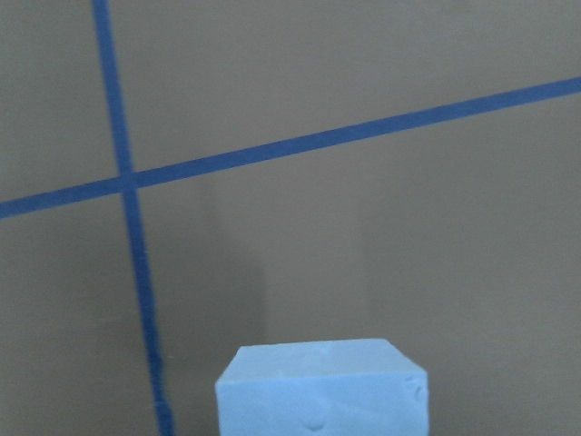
Question: Please tell me the depth of the spot at [475, 208] as seen from the camera. Tell me briefly.
Answer: It's roughly 0.259 m from the lens.

Question: Say whether the spot at [62, 295] is located less than 0.5 m from the camera that shot this. Write 1 for yes and 0 for no.
Answer: 1

Question: Guess how far the spot at [316, 227] is from the lens. Tell me briefly.
Answer: It's roughly 0.258 m from the lens.

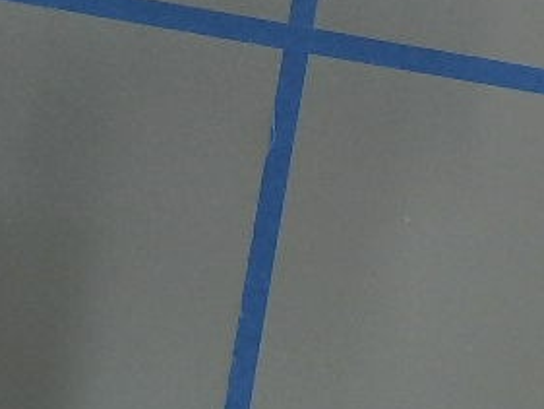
Question: Please tell me the depth of the spot at [211, 150] as seen from the camera. Tell me briefly.
Answer: It's roughly 0.347 m from the lens.

Question: Say whether the spot at [115, 349] is located less than 0.7 m from the camera that shot this. Write 1 for yes and 0 for no.
Answer: 1

Question: Guess how far the spot at [45, 154] is from the lens. Tell me briefly.
Answer: It's roughly 0.339 m from the lens.

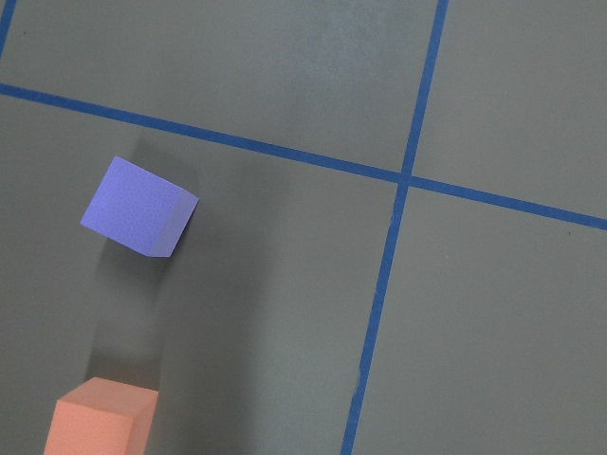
Question: Please tell me the depth of the spot at [496, 264] as seen from the camera. Tell me briefly.
Answer: It's roughly 0.415 m from the lens.

Question: Say whether the spot at [352, 234] is located less than 0.3 m from the camera that shot this. Write 1 for yes and 0 for no.
Answer: 0

Question: Guess how far the spot at [82, 356] is from the lens. Tell me briefly.
Answer: It's roughly 0.400 m from the lens.

